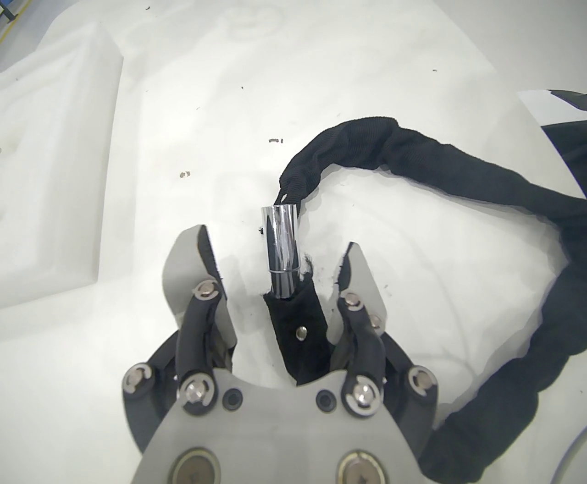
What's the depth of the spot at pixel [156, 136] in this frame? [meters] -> around 0.199 meters
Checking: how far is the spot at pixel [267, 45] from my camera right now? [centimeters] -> around 22.1 centimeters
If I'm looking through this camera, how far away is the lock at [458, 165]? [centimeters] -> around 13.3 centimeters
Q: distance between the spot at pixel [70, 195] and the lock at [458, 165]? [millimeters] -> around 275 millimeters
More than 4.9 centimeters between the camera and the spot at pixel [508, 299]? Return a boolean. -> true
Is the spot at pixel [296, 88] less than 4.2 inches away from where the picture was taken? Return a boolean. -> false
